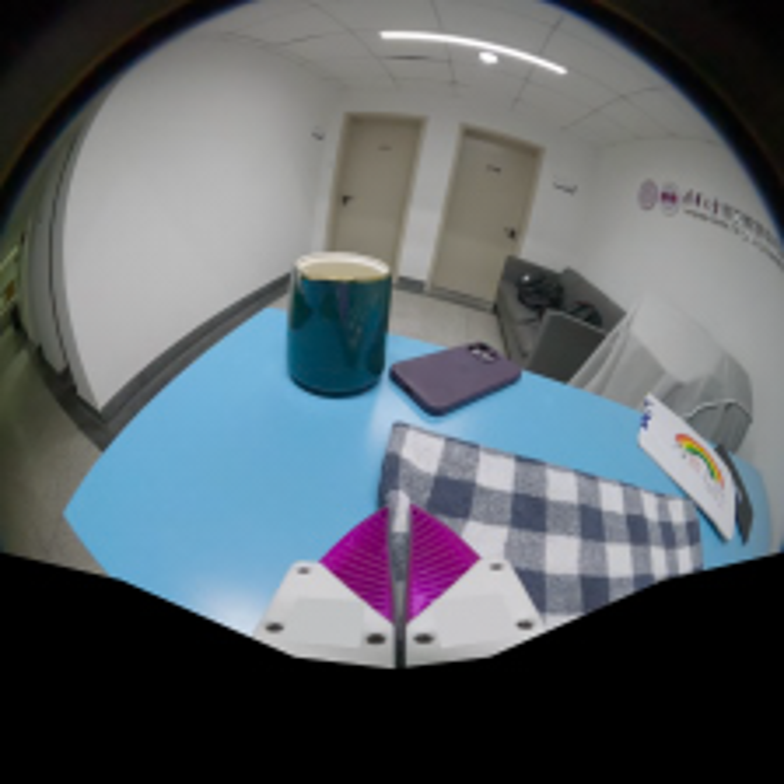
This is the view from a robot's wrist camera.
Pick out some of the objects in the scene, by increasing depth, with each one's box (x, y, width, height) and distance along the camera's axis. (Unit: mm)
1. checkered cloth: [378, 424, 326, 202], 178 mm
2. teal ceramic mug: [287, 252, 105, 144], 254 mm
3. purple smartphone: [388, 343, 134, 73], 326 mm
4. gray sofa: [497, 256, 129, 126], 1566 mm
5. black bag: [567, 301, 35, 28], 1947 mm
6. black bag: [518, 273, 46, 42], 2415 mm
7. beige door: [430, 130, 109, 174], 2784 mm
8. beige door: [329, 119, 91, 151], 3033 mm

